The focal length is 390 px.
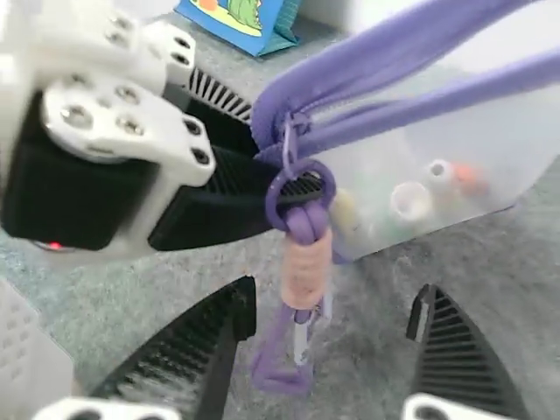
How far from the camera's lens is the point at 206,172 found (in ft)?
0.30

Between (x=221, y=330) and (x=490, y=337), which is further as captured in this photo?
(x=490, y=337)

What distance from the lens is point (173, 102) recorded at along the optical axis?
0.12 meters

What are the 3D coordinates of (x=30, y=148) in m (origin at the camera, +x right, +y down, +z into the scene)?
(-0.049, -0.012, 0.074)

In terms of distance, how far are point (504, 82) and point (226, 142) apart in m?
0.08

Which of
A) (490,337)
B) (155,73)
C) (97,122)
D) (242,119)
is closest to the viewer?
(97,122)

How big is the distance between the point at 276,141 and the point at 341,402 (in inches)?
6.69

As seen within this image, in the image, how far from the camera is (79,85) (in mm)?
79

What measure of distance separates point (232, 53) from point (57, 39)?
481 mm

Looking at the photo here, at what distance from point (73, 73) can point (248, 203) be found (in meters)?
0.05

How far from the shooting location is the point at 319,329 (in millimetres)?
257

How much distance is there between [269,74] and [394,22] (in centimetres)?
40.4

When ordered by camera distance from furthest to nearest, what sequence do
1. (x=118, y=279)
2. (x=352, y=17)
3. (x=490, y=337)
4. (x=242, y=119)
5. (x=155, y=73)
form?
(x=352, y=17), (x=118, y=279), (x=490, y=337), (x=242, y=119), (x=155, y=73)

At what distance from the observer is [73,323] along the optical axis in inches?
10.47

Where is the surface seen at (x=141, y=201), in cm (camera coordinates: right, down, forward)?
(-3.5, -0.2, 9.4)

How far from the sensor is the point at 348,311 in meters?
0.27

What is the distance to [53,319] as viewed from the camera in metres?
0.27

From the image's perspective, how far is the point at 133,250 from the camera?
10.5 cm

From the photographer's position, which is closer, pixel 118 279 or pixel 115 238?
pixel 115 238

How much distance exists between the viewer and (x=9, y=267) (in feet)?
0.98

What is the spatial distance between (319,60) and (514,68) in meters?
0.05

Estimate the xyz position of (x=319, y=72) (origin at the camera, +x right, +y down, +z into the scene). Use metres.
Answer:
(0.008, -0.038, 0.108)

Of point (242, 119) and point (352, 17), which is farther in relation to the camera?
point (352, 17)
